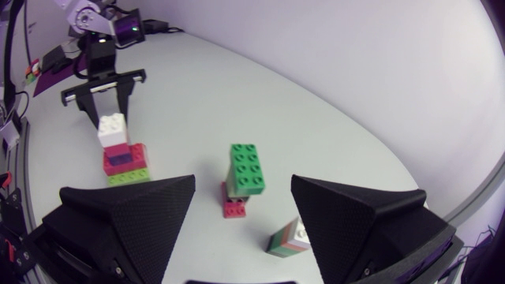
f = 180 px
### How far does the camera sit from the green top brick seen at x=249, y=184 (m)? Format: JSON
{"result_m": 0.186}

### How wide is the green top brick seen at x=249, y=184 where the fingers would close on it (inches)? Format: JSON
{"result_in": 1.2}

